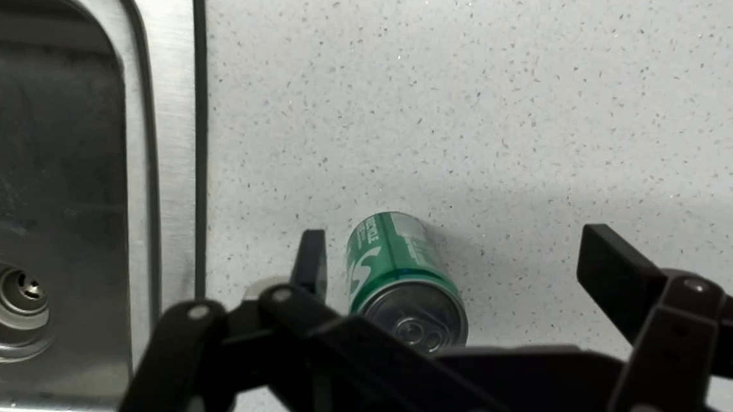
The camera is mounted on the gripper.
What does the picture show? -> A green can lies on a speckled pale countertop beside a metal sink, with black gripper fingers in the foreground.
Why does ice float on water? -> Ice floats because it is less dense than liquid water.
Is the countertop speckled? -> Yes, it is.
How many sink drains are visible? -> There is one sink drain visible.
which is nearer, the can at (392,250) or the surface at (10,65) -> the can at (392,250)
